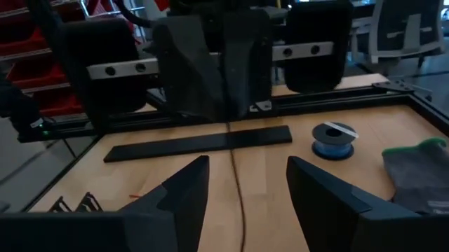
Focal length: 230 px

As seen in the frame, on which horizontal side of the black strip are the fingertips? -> left
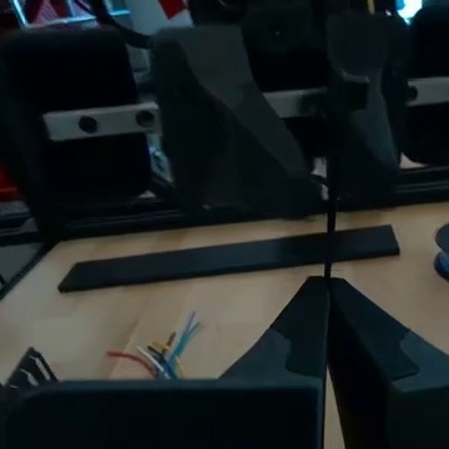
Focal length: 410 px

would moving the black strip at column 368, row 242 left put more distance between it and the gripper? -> No
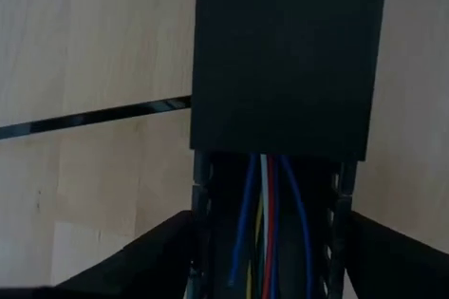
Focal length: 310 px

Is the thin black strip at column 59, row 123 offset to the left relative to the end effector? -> Yes
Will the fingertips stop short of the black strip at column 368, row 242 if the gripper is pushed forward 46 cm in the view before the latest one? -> No
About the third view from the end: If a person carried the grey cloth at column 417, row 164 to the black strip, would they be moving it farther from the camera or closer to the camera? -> farther
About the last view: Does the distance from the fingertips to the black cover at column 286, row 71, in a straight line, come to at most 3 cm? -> No
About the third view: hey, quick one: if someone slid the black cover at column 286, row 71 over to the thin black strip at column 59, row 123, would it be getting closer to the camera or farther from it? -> farther
